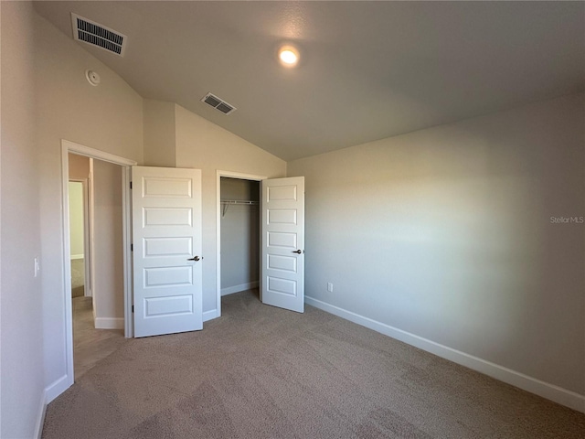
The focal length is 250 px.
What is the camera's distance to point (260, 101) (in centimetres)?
278

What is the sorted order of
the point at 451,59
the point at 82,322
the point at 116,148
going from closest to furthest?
the point at 451,59 → the point at 116,148 → the point at 82,322

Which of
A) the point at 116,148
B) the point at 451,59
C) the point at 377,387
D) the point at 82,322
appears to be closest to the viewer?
the point at 451,59

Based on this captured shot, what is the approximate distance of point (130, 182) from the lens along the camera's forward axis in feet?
9.70

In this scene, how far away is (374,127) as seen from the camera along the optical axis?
283 centimetres

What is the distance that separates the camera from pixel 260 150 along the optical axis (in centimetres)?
403

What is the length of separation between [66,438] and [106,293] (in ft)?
6.19

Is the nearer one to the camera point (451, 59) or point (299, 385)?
point (451, 59)

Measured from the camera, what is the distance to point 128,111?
9.50 feet

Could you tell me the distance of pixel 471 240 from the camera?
240cm

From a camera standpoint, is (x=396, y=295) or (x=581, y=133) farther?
(x=396, y=295)

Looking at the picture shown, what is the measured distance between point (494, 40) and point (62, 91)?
3.36m

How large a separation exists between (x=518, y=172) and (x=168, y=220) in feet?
12.0

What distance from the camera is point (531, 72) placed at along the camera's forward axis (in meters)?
1.76

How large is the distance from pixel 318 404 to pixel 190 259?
2.15 metres

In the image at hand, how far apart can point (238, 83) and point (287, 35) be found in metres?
0.87

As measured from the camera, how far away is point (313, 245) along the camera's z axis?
399 cm

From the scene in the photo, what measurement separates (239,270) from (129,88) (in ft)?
10.8

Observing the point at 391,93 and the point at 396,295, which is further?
the point at 396,295

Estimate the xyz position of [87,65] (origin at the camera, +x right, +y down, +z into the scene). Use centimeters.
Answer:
(-197, -148, 236)

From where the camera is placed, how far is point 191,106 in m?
3.15

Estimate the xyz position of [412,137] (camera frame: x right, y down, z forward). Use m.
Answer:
(1.36, -0.93, 2.78)

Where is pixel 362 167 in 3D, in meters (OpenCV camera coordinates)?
(0.93, -0.69, 3.28)
